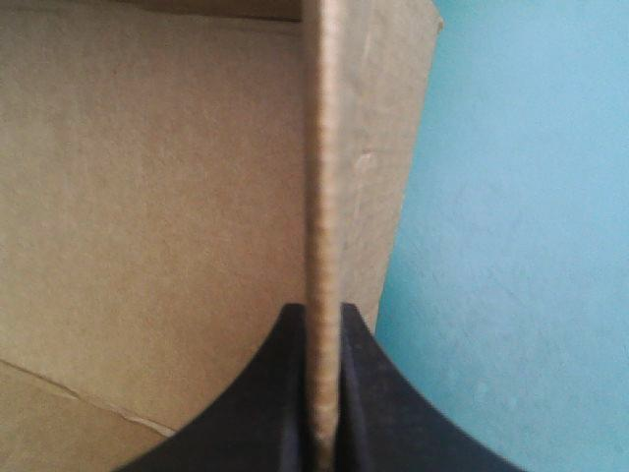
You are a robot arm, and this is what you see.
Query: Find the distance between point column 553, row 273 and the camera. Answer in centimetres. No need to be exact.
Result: 36 cm from the camera.
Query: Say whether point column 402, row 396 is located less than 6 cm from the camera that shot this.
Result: nope
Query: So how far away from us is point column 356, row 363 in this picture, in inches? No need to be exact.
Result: About 4 in.
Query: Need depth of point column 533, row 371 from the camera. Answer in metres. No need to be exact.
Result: 0.34 m from the camera.
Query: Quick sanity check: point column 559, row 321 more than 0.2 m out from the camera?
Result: yep
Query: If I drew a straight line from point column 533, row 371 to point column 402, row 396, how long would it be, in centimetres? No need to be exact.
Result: Straight line: 31 cm.
